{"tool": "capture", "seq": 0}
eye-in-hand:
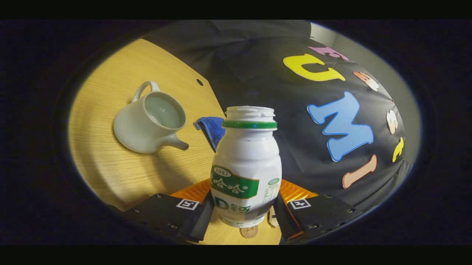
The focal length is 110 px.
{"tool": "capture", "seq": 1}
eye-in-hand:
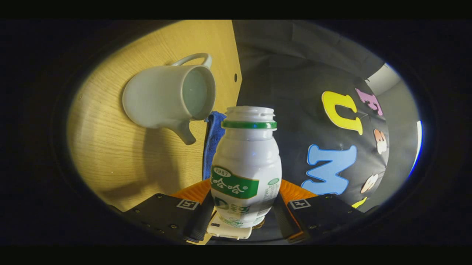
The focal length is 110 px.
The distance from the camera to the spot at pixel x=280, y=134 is eighteen inches.
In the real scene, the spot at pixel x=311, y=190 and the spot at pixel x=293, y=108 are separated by nineteen inches, point to point.
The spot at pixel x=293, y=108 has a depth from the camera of nineteen inches.
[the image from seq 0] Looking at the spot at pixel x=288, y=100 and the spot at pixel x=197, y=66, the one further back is the spot at pixel x=197, y=66.
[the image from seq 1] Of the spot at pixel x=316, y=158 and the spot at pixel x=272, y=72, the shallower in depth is the spot at pixel x=316, y=158.
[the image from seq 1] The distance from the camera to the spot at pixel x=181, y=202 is three inches.
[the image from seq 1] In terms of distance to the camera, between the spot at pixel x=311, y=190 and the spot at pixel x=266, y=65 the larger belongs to the spot at pixel x=266, y=65.
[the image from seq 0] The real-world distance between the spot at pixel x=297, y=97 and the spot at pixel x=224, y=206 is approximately twenty-one inches.
